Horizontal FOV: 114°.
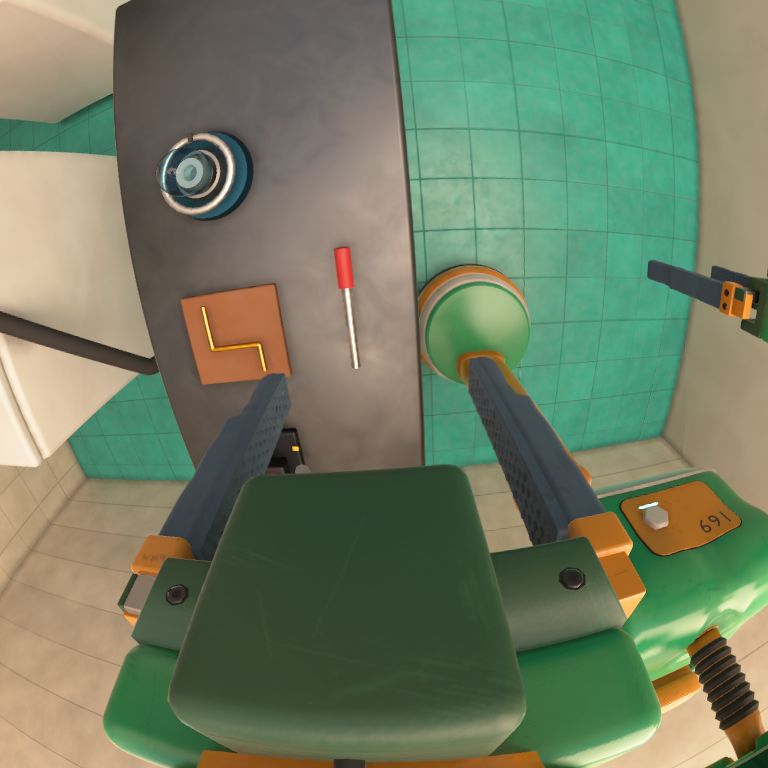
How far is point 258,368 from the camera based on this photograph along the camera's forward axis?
1.671 ft

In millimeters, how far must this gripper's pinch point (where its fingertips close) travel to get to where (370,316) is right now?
336

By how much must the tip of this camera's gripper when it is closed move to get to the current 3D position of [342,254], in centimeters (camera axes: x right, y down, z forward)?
(-4.6, -15.3, 26.8)

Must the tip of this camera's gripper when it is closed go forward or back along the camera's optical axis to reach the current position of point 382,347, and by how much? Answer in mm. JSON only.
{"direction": "forward", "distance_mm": 343}

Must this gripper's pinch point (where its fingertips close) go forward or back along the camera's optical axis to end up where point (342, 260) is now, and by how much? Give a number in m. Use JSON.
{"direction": "forward", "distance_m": 0.271}

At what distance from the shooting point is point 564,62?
3.063 feet

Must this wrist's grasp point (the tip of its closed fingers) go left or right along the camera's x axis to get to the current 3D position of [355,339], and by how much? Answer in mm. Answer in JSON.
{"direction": "left", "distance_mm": 34}

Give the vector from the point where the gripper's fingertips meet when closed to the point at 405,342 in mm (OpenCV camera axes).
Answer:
(31, -55, 341)

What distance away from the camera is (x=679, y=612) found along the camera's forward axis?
8.34 inches

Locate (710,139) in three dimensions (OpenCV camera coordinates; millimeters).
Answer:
(1334, -999, 932)

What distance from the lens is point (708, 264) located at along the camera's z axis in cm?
116.8

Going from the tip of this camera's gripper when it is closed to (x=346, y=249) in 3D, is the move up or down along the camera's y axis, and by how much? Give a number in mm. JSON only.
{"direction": "up", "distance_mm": 159}

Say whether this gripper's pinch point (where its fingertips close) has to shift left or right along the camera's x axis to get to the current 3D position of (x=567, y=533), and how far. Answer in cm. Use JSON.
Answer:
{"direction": "right", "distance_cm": 4.4}

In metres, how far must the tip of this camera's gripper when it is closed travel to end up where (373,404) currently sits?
0.382

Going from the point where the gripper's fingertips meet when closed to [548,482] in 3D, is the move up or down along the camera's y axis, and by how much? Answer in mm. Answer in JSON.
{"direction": "down", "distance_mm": 25}

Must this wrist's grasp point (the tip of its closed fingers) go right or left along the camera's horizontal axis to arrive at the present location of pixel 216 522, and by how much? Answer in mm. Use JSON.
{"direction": "left", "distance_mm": 40}

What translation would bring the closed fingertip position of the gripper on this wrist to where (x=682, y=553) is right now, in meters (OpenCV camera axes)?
(0.278, 0.157, 0.086)

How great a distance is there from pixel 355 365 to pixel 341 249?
0.155 m
